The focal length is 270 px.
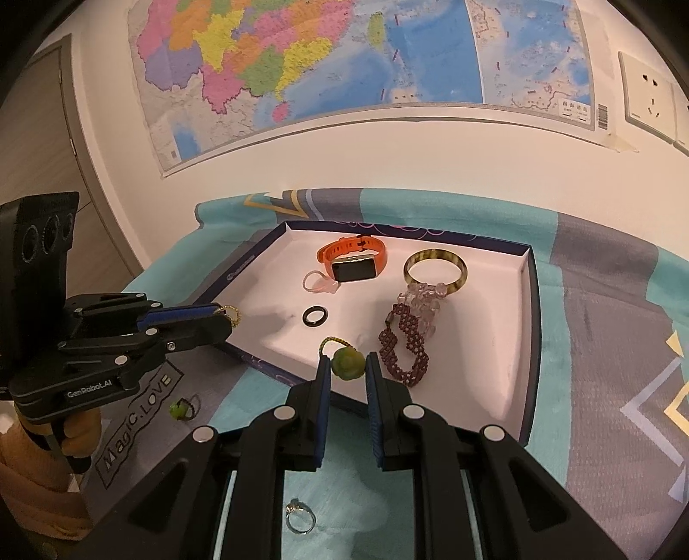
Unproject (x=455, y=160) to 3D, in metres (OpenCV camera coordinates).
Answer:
(0.127, -0.160, 0.260)

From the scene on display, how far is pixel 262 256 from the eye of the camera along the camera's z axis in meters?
0.314

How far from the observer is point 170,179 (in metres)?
0.563

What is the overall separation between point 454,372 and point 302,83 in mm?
382

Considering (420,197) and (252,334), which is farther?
(420,197)

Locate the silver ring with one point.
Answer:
[300,517]

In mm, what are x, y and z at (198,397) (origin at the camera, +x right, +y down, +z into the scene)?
(-129, 87, 193)

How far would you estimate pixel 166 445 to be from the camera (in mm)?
158

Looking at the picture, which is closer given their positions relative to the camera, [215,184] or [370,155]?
[370,155]

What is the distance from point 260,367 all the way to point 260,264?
0.161 meters

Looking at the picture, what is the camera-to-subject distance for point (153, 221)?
2.637 feet

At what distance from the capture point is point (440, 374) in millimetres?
170

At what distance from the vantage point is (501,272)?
0.744ft

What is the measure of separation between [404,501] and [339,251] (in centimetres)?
24.9

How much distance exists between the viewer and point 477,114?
0.209 meters

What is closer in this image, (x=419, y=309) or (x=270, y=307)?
(x=419, y=309)

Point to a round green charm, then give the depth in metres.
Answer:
(346, 365), 0.123 metres

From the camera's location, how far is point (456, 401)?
0.154m

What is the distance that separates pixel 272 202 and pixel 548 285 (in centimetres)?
41.5
